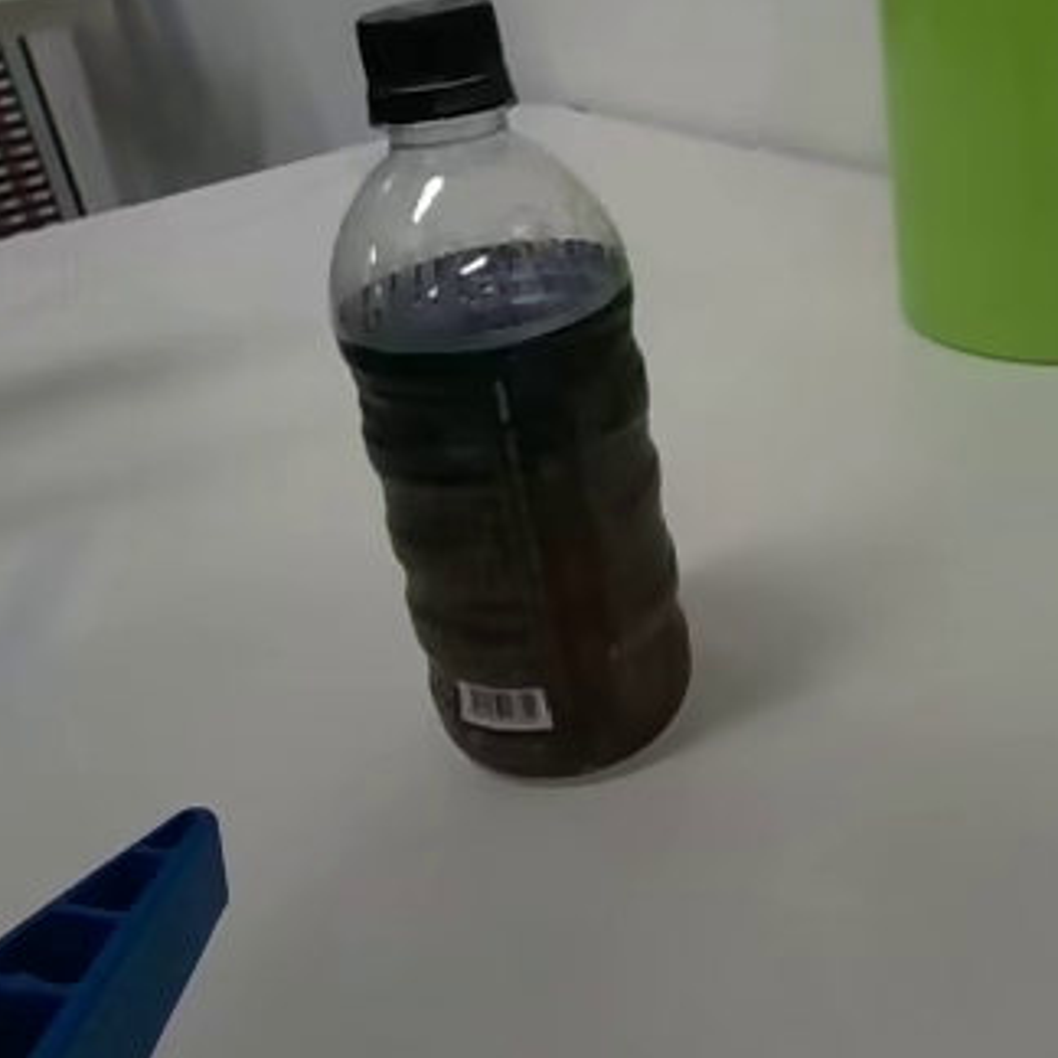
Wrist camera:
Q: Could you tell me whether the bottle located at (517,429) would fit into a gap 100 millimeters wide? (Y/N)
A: Y.
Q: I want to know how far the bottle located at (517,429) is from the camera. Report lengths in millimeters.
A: Roughly 277 millimeters.
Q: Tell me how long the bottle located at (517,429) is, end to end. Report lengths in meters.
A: Roughly 0.183 meters.
